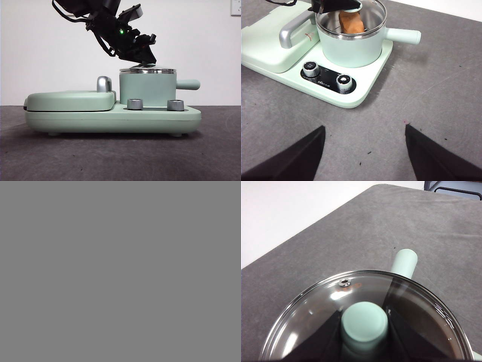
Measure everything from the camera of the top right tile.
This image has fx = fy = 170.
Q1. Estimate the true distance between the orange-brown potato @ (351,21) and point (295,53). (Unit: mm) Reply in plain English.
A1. approx 148 mm

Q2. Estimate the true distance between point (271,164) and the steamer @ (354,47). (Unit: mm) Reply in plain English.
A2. approx 305 mm

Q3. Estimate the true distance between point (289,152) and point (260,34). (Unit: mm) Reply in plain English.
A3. approx 431 mm

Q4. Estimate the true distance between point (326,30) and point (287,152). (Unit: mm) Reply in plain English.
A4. approx 302 mm

